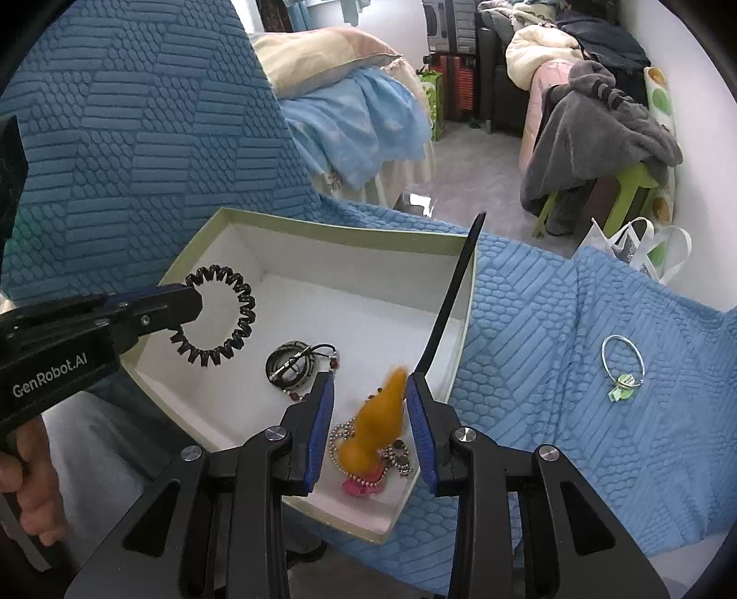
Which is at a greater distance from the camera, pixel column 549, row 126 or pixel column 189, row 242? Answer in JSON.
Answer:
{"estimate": "pixel column 549, row 126"}
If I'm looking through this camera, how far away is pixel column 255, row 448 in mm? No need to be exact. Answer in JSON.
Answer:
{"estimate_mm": 69}
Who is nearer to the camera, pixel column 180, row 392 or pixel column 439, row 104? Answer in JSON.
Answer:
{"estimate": "pixel column 180, row 392"}
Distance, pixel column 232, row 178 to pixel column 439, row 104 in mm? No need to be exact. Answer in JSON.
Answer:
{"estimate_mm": 1277}
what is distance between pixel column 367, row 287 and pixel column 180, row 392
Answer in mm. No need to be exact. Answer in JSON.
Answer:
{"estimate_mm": 222}
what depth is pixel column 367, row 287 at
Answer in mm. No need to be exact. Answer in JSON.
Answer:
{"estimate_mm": 264}
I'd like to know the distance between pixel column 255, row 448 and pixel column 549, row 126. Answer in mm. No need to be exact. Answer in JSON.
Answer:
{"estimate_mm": 894}
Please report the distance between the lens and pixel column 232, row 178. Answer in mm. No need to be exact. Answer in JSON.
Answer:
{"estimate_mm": 253}
